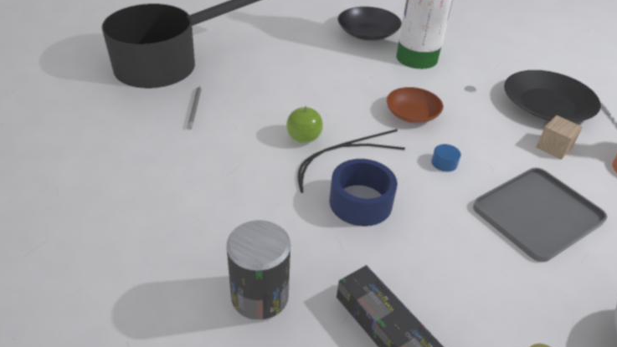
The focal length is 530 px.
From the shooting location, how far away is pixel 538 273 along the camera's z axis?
734 millimetres

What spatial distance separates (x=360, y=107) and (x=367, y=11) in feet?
1.172

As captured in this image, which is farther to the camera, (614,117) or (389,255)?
(614,117)

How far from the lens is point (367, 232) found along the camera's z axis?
774 mm

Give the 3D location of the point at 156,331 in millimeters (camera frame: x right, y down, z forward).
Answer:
(-184, 192, 639)

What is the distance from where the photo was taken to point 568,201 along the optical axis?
837 millimetres

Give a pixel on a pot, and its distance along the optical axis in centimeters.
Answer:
(158, 28), 110.6 centimeters

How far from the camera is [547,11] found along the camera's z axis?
1332 mm

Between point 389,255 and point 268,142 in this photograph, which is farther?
point 268,142

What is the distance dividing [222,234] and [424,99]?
481 millimetres

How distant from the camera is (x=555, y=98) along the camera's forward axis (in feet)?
3.423

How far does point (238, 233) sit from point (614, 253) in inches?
21.05

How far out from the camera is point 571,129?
90.3cm

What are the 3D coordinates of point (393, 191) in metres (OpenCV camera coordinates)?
(0.122, 0.025, 0.770)

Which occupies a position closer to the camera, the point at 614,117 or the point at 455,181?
the point at 455,181

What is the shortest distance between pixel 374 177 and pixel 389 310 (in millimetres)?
246

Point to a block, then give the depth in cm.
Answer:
[558,137], 89.7 cm

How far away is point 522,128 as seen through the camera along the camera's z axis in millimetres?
974

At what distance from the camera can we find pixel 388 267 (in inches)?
28.71
